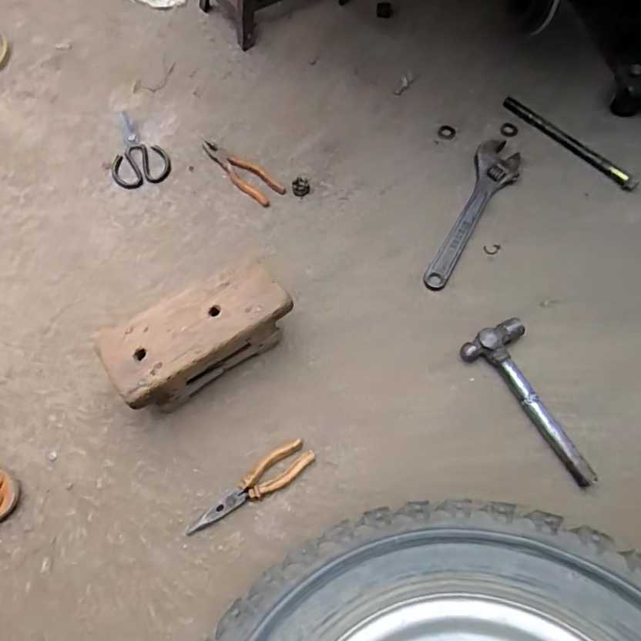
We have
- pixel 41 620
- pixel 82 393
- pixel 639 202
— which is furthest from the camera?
pixel 639 202

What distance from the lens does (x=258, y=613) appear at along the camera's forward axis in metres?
0.545

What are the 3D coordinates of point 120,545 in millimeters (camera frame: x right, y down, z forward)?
(-263, 297, 695)

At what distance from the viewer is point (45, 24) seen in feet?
3.677

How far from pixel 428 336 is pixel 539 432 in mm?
208

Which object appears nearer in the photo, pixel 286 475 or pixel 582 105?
pixel 286 475

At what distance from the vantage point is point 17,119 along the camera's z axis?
1007mm

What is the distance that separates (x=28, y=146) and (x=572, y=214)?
99.8 centimetres

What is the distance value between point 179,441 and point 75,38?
0.910m

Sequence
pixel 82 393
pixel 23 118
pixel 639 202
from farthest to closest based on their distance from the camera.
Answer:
pixel 23 118 > pixel 639 202 > pixel 82 393

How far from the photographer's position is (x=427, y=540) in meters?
0.561

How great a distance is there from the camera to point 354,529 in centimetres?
60.2

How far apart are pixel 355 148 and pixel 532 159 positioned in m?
0.320

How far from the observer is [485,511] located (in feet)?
1.940

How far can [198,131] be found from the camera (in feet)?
3.326

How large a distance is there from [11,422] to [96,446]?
12.9 centimetres

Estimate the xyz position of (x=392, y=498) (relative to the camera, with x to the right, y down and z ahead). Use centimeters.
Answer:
(9.7, 24.0, 71.4)

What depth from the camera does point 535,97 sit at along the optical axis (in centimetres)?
105.3

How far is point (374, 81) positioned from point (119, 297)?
25.94 inches

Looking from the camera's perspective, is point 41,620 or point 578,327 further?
point 578,327

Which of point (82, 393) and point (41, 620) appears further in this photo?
point (82, 393)

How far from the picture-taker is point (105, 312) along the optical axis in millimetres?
835

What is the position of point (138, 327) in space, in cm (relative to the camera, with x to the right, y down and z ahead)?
(-24.3, 0.9, 70.4)
